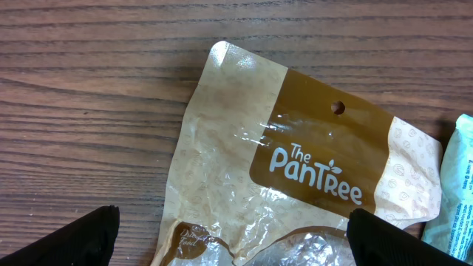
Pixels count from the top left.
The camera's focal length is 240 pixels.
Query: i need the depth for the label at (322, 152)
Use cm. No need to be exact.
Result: 13 cm
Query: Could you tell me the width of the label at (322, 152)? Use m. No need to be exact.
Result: 0.07 m
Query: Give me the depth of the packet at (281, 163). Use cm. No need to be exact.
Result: 13 cm
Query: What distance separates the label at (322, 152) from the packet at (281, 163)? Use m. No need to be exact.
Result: 0.02 m
